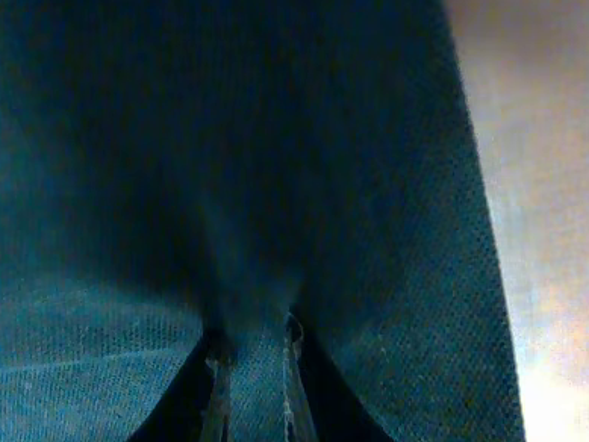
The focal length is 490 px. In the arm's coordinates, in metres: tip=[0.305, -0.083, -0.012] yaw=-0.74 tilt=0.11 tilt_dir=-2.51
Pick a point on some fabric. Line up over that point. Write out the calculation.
Fabric: pixel (126, 141)
Where the gripper would land: (254, 346)
Offset right in the image: about -0.024 m
Offset up in the image: about 0.041 m
Image right, in the arm's axes = (cos(yaw), sin(yaw)) = (cos(-0.74), sin(-0.74)) = (0.738, -0.674)
Image up, in the arm's axes = (-sin(yaw), cos(yaw)) = (0.674, 0.738)
Move = offset right * image right + offset up * image up = -0.024 * (0.738, -0.674) + 0.041 * (0.674, 0.738) = (0.010, 0.046) m
Goal = tip + move = (0.305, -0.083) + (0.010, 0.046) = (0.315, -0.037) m
Length of the move = sqrt(0.010^2 + 0.046^2) = 0.047 m
Lined up already (within 0.02 m)? 0.047 >= 0.02, so no
